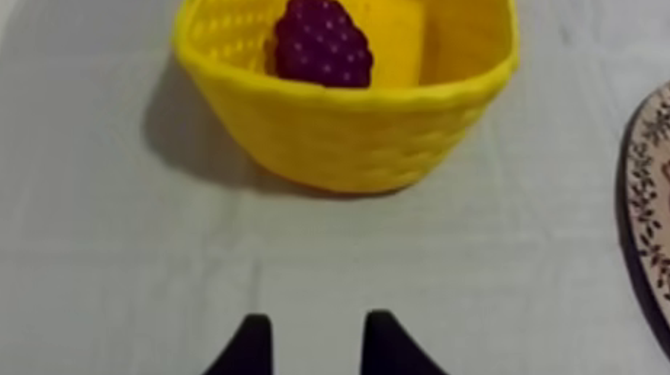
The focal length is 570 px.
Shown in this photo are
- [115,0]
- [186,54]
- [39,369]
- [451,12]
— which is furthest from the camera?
[115,0]

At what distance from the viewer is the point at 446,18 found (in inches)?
17.13

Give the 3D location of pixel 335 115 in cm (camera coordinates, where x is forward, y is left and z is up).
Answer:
(27.9, 0.0, 3.6)

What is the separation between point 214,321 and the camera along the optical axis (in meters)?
0.325

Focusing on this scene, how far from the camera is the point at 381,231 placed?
0.357 meters

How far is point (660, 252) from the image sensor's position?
0.334 m

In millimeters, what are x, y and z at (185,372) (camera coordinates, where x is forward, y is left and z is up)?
(308, 87, -108)

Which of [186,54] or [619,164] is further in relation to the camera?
[619,164]

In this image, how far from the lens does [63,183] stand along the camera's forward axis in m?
0.378

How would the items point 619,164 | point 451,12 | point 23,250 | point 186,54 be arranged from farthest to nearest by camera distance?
point 451,12, point 619,164, point 23,250, point 186,54

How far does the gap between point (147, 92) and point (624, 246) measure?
37.0 cm

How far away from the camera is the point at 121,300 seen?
332 millimetres

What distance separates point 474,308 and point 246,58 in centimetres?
23.5

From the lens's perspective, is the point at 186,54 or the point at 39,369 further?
the point at 39,369

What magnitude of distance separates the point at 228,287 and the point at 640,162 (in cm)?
30.3

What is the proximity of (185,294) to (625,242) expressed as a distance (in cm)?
29.5

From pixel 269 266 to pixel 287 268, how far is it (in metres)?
0.011

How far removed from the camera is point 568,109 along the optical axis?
408 millimetres

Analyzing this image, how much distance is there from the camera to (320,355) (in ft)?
1.035

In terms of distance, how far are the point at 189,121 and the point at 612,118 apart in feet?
1.071

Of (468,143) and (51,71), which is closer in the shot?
(468,143)

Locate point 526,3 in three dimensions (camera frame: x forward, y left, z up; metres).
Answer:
(0.471, -0.175, 0.168)

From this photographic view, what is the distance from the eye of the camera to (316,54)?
36.6 cm
